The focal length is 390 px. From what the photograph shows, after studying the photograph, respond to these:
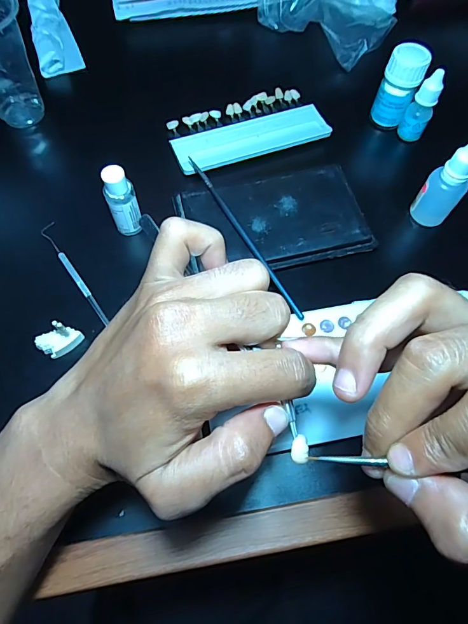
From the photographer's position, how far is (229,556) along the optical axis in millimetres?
233

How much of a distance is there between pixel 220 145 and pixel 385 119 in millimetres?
163

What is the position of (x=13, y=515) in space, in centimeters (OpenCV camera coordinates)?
(-9.7, 8.9, 17.1)

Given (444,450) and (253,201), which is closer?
(444,450)

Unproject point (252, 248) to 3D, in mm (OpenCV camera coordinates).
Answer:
(14, -50, 308)

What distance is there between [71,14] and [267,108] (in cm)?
25.4

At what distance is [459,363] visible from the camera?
0.133 metres

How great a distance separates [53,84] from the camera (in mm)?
417

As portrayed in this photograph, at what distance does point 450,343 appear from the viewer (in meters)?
0.136

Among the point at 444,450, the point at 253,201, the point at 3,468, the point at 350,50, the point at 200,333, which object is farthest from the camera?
the point at 350,50

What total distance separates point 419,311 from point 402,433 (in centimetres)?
4.5

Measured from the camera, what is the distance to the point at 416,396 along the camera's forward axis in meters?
0.137

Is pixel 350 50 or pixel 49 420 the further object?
pixel 350 50

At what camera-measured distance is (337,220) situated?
1.068ft

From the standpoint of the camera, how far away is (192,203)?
330mm

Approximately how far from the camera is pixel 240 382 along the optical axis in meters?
0.147

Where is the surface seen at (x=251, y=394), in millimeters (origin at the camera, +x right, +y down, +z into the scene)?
(7, 32, 150)

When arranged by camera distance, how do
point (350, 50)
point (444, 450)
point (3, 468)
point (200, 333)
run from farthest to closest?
point (350, 50), point (3, 468), point (200, 333), point (444, 450)

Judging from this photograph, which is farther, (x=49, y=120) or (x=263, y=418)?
(x=49, y=120)

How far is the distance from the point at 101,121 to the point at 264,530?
44.6 cm

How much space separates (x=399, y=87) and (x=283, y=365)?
12.71 inches

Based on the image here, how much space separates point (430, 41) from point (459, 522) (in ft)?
2.204

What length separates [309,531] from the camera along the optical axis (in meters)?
0.239
